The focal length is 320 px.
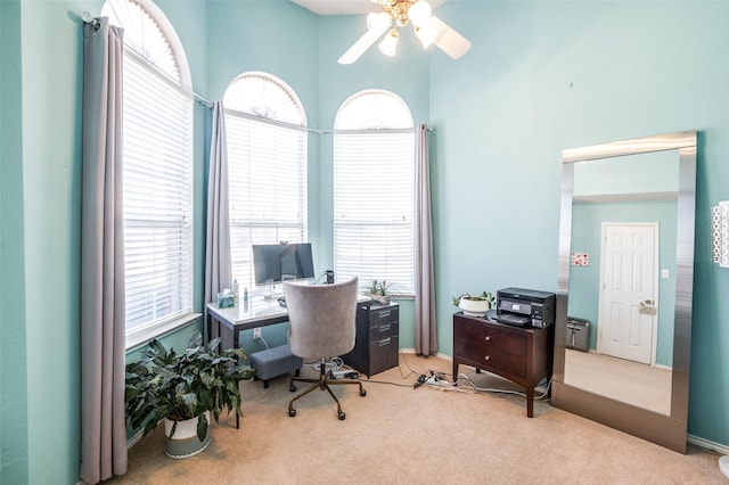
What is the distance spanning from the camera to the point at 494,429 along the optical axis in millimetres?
2203

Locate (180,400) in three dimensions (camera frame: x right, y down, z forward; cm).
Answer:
(-102, 88, 181)

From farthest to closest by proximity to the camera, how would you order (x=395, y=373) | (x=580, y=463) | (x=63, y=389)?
(x=395, y=373) → (x=580, y=463) → (x=63, y=389)

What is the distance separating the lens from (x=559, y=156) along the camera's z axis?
263 centimetres

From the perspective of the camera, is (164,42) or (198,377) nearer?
(198,377)

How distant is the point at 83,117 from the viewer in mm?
1666

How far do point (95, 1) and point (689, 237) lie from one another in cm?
370

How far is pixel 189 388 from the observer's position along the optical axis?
185 cm

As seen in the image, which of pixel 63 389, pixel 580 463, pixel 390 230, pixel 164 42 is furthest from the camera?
pixel 390 230

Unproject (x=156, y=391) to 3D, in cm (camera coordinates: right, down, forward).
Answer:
(-119, 85, 186)

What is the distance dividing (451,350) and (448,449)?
1442 mm

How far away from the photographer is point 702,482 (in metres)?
1.73

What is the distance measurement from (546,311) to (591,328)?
35cm

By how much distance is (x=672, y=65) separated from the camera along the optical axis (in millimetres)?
2104

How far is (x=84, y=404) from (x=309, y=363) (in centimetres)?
198

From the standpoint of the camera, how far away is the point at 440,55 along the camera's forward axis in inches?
135

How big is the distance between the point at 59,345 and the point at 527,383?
2.82 meters

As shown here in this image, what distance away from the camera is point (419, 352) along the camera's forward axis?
348 centimetres

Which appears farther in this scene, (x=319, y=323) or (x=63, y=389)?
(x=319, y=323)

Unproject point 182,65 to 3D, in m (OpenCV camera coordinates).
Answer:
(-1.47, -1.43, 2.63)

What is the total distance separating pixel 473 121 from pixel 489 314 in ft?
6.11

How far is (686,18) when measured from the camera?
2.04 metres

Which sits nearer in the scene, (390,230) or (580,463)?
(580,463)
